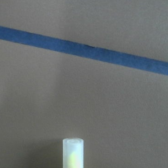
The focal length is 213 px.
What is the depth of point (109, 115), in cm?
17.0
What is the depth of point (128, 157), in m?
0.17
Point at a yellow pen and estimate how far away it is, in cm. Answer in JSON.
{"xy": [73, 162], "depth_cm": 16.1}
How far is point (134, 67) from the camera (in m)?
0.17
